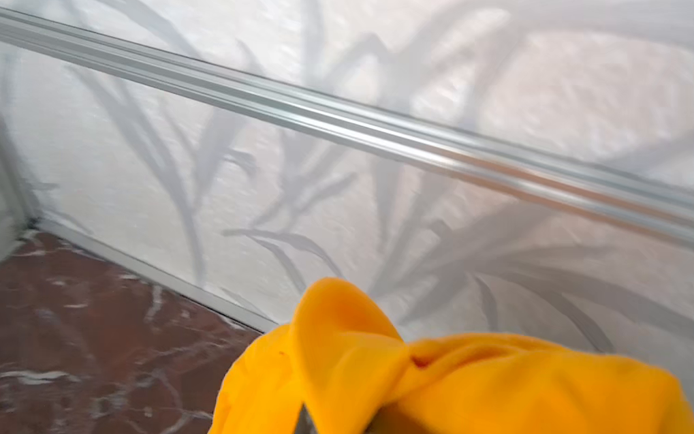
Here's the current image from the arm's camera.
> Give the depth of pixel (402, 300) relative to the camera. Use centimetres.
It's about 62.0 centimetres away.
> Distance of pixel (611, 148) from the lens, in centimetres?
Somewhere near 39.6 centimetres.
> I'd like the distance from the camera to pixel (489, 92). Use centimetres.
Pixel (489, 92) sits about 40.5 centimetres away.
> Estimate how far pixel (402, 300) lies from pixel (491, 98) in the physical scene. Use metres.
The distance is about 0.296 metres.
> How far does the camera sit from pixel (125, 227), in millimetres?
It's roughly 787 millimetres from the lens.
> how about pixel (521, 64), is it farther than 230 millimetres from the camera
yes
